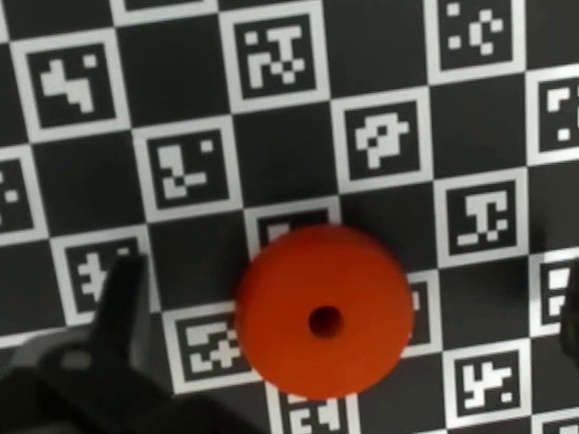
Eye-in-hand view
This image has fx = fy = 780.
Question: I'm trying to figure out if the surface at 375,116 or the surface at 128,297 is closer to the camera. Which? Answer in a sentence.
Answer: The surface at 375,116 and the surface at 128,297 differ in depth, and the closer of them is the surface at 128,297.

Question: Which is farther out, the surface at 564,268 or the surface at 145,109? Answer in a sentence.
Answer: Of the two, the surface at 564,268 and the surface at 145,109, the farther is the surface at 564,268.

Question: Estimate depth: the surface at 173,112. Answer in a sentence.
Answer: The surface at 173,112 appears at a camera distance of 15.0 centimeters.

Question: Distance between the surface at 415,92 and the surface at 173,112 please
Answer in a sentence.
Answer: The distance of the surface at 415,92 from the surface at 173,112 is about 4.9 centimeters.

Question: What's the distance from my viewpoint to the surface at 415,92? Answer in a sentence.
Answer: The range from the camera to the surface at 415,92 is 15.8 centimeters.

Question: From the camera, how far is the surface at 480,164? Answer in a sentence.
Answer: From the look of it, the surface at 480,164 is 16.6 centimeters from the camera.

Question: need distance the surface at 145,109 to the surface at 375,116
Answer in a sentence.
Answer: The direct distance between the surface at 145,109 and the surface at 375,116 works out to 4.6 centimeters.

